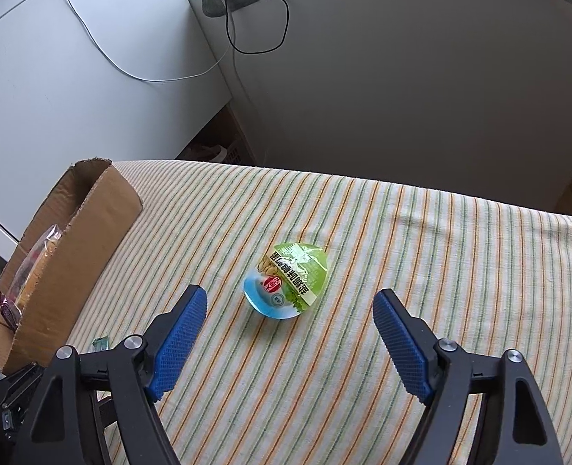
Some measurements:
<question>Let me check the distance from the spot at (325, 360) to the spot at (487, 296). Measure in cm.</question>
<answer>10.0 cm</answer>
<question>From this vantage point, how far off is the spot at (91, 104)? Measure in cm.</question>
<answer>33.3 cm</answer>
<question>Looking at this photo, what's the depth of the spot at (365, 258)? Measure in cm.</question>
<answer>15.4 cm</answer>
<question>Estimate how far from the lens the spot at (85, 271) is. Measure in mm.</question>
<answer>192 mm</answer>
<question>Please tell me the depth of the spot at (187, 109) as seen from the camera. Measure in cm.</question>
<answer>54.2 cm</answer>
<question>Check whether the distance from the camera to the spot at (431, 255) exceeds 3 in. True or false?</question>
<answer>true</answer>
